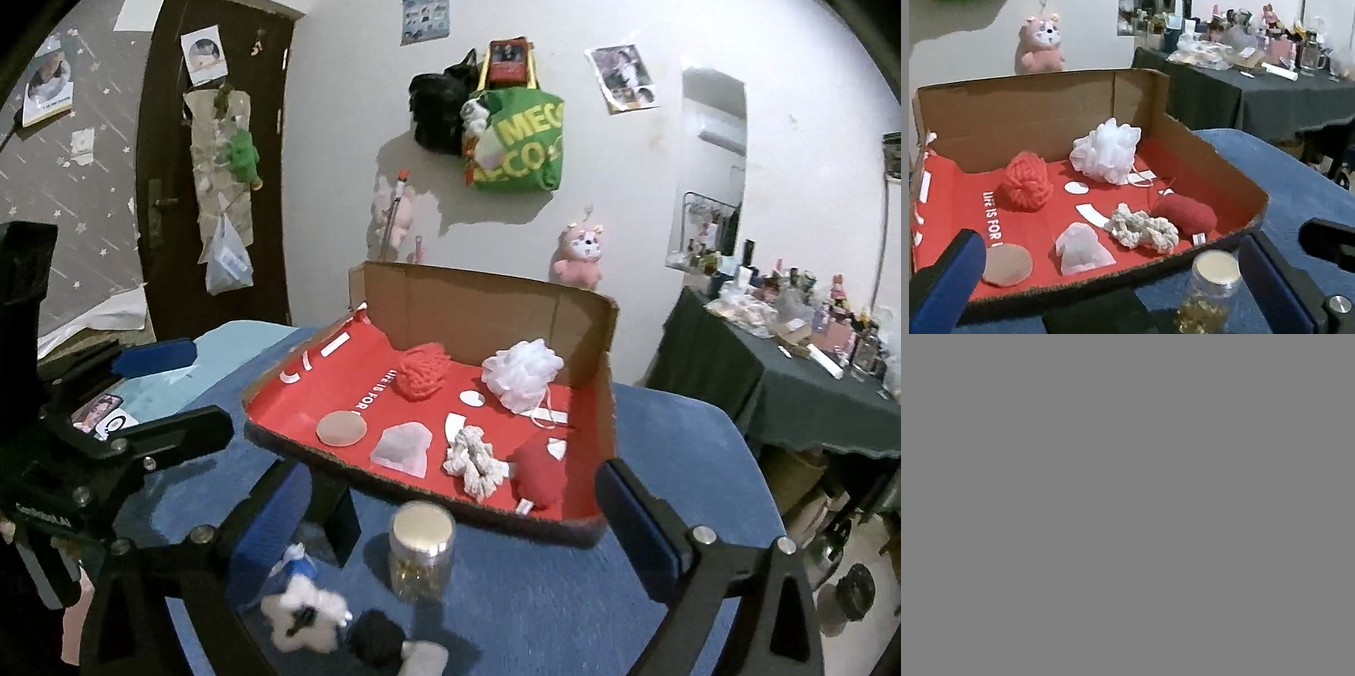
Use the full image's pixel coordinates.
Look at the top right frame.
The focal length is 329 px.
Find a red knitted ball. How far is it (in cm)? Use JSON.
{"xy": [1026, 182], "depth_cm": 37.0}
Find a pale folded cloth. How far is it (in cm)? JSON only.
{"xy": [1081, 255], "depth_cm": 30.1}
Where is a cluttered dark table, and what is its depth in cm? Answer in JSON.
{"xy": [1273, 101], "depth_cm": 95.9}
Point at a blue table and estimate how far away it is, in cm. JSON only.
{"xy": [1299, 186], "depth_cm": 46.2}
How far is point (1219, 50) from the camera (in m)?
1.13
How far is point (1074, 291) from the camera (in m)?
0.25
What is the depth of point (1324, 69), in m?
1.43
